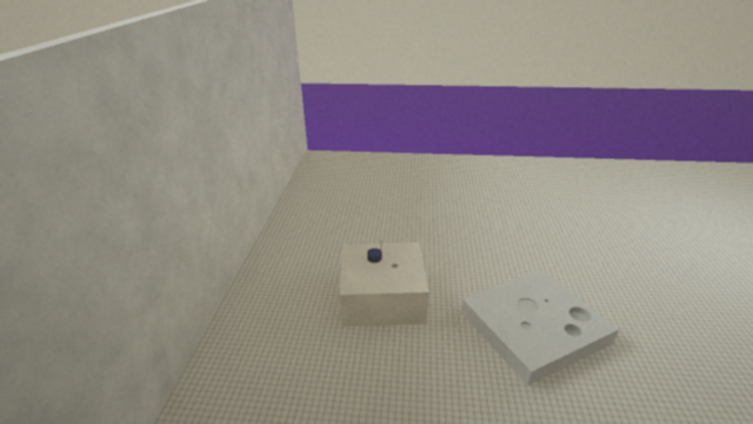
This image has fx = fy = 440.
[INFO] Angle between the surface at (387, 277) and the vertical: 90 degrees
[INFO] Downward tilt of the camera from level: 32 degrees
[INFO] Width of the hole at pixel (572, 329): 2.8 centimetres
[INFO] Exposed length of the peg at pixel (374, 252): 1.5 centimetres
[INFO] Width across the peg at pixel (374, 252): 2.9 centimetres
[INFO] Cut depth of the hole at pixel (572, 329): 1.5 centimetres
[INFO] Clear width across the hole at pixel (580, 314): 3.7 centimetres
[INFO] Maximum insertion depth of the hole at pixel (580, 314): 1.3 centimetres
